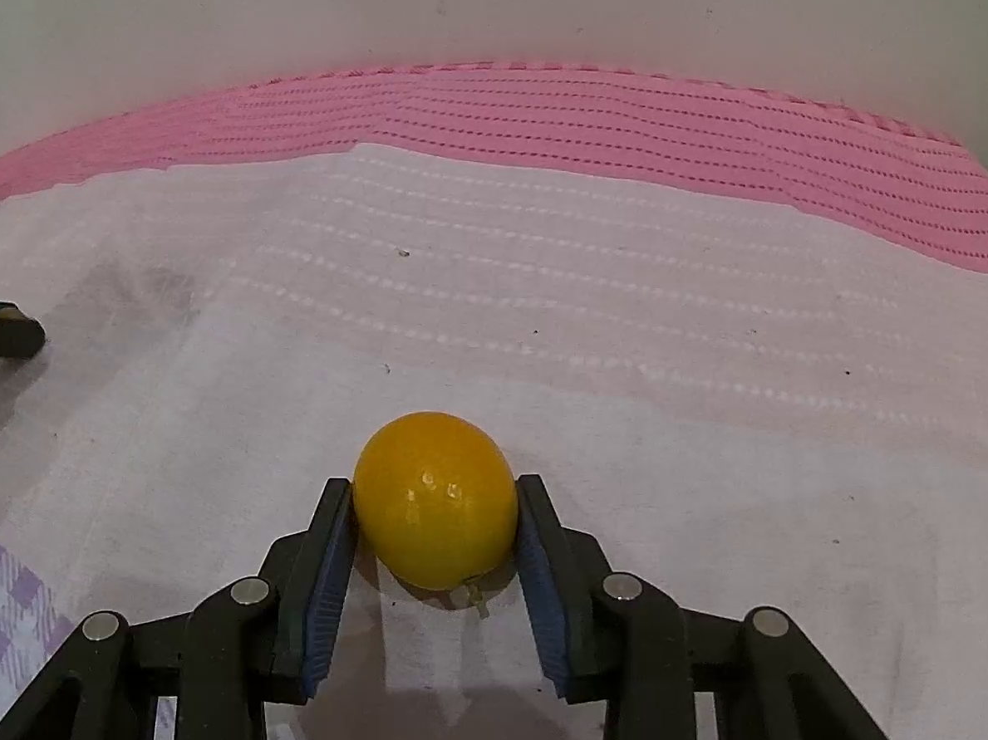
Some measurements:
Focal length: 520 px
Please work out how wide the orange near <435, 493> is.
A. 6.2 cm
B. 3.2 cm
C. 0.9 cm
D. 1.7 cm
B
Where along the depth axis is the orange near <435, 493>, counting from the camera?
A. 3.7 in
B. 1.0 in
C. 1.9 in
A
